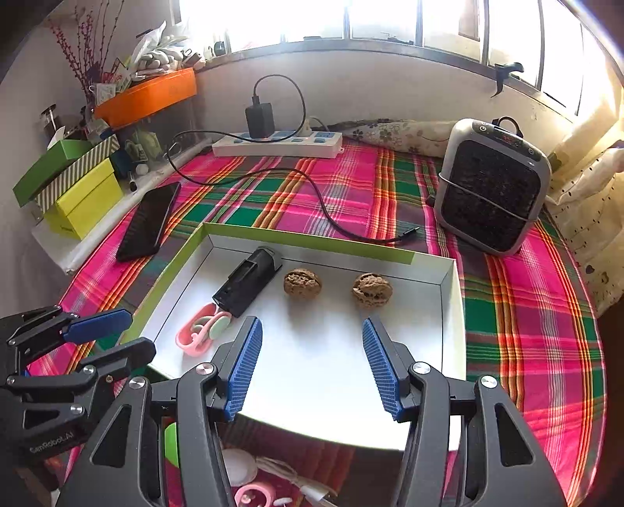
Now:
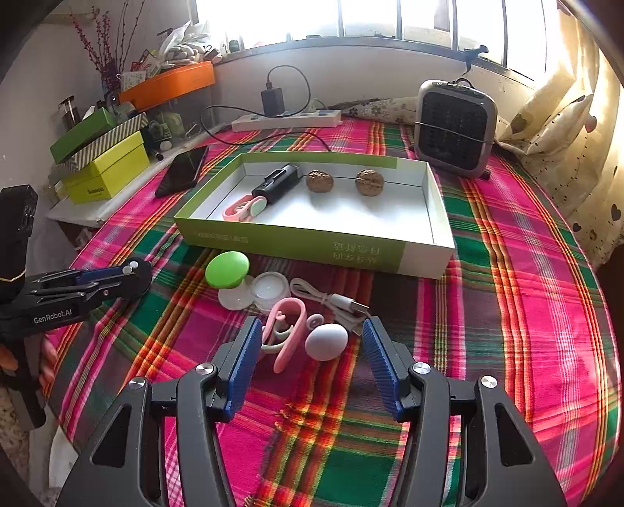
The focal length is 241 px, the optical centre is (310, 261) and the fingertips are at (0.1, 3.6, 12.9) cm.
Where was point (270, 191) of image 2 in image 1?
[235, 302]
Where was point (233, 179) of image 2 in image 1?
[196, 258]
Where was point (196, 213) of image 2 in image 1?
[147, 329]
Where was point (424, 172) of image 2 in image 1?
[446, 273]
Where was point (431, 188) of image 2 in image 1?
[453, 303]
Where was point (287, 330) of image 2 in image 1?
out of view
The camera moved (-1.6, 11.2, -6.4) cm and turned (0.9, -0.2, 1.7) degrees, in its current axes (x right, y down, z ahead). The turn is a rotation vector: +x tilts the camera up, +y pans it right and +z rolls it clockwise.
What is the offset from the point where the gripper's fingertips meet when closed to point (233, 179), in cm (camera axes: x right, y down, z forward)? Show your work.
In image 1: (196, 258)
Lens distortion: too large to triangulate
Depth by eye ≈ 28.5 cm
Right of the camera ≈ -9.9 cm
Down from the camera ≈ -10.5 cm
Offset = (right, down, depth) - fingertips = (-9.9, -10.5, 28.5) - (0.1, 3.6, 12.9) = (-10.0, -14.1, 15.6) cm
Between the fingers? no
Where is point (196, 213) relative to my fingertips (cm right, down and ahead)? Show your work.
In image 1: (147, 329)
Lens distortion: too large to triangulate
Depth by eye ≈ 22.8 cm
Right of the camera ≈ -11.9 cm
Down from the camera ≈ -5.0 cm
Offset = (right, down, depth) - fingertips = (-11.9, -5.0, 22.8) - (0.1, 3.6, 12.9) = (-12.0, -8.6, 9.9) cm
Between the fingers? no
